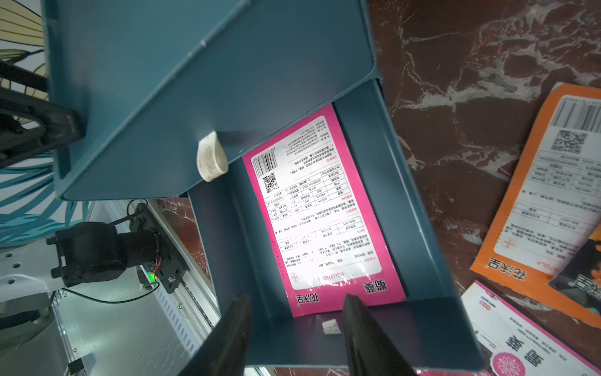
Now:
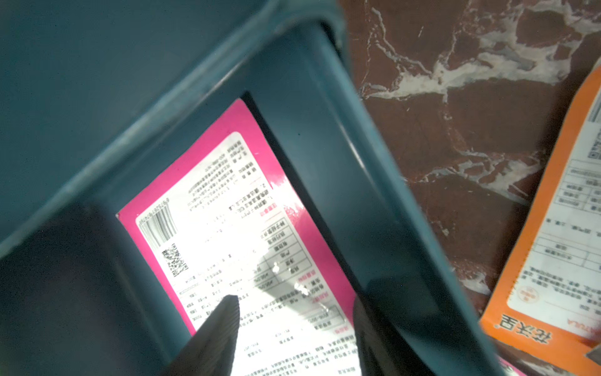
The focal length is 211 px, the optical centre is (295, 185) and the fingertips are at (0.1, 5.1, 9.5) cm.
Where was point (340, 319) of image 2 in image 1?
[361, 224]
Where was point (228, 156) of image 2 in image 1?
[315, 128]
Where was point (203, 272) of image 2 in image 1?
[287, 190]
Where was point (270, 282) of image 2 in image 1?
[325, 198]
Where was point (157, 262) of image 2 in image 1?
[258, 183]
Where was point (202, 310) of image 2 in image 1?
[280, 214]
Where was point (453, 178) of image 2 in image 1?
[458, 162]
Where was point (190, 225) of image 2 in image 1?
[285, 163]
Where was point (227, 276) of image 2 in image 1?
[301, 193]
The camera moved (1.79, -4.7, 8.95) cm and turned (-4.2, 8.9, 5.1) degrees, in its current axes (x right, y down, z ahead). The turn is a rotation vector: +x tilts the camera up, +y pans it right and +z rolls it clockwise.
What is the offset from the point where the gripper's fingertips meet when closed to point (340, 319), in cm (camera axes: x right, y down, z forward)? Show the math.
Same point in image 1: (361, 224)
Lens distortion: small
With the camera's turn undone = (361, 224) rotated by (4.2, -8.9, -5.1) degrees = (328, 203)
Disparity in y = 203 - 319 = -116 px
Pixels from centre = 203 - 185 = 18 px
Depth = (focal length * move down - pixels from centre * move ahead) / disparity = (211 * (-4.7) - 18 * 8.95) / (-116) = (-991.7 - 161.1) / (-116) = -1152.8 / (-116) = 9.9 cm
Right of the camera: about 2.1 cm
Down from the camera: about 5.9 cm
Offset = (right, down, depth) - fingertips = (2.1, 5.9, 9.9) - (0.1, 5.1, 9.5) = (2.0, 0.8, 0.4) cm
Is that point where the fingertips would close? maybe
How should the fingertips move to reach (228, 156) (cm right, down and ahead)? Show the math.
Same point in image 1: (315, 128)
Lens distortion: small
With the camera's turn undone = (315, 128) rotated by (4.2, -8.9, -5.1) degrees = (276, 111)
Disparity in x = 276 - 228 = 48 px
Pixels from centre = 276 - 295 = -19 px
Depth = (focal length * move right - pixels from centre * move ahead) / disparity = (211 * 1.79 - (-19) * 8.95) / 48 = (377.69 - (-170.05)) / 48 = 547.74 / 48 = 11.4 cm
Right of the camera: about -3.6 cm
Down from the camera: about -1.4 cm
Offset = (right, down, depth) - fingertips = (-3.6, -1.4, 11.4) - (0.1, 5.1, 9.5) = (-3.7, -6.5, 1.9) cm
Is that point where the fingertips would close? no
